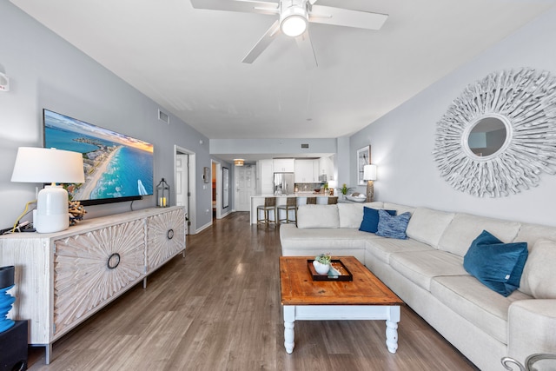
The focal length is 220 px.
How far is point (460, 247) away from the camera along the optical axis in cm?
222

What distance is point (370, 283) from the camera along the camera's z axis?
72.1 inches

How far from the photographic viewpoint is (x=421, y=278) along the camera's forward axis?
192 cm

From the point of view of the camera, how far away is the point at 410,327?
6.28 ft

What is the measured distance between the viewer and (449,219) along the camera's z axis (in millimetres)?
2553

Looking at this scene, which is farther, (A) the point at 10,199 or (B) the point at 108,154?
(B) the point at 108,154

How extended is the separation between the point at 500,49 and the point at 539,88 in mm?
598

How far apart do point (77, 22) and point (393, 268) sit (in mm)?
3799

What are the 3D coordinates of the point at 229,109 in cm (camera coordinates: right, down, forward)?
(-88, -139, 404)

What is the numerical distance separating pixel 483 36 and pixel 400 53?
711mm

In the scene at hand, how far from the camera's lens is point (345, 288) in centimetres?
175

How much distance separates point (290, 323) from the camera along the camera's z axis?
1.62 meters

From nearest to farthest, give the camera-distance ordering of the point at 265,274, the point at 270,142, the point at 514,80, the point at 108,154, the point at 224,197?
the point at 514,80
the point at 108,154
the point at 265,274
the point at 270,142
the point at 224,197

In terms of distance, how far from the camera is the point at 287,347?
63.8 inches

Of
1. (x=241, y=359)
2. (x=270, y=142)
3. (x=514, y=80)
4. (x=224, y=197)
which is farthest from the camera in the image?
(x=224, y=197)

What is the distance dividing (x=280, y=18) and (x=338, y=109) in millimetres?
2851

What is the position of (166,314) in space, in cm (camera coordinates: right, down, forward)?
(-107, 124, 212)

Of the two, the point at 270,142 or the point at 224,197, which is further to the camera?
the point at 224,197

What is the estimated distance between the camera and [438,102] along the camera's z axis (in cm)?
302

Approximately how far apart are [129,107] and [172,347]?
2.99 meters

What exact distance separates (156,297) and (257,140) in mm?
5007

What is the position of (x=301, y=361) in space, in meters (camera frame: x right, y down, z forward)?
(0.17, 1.24, 1.56)
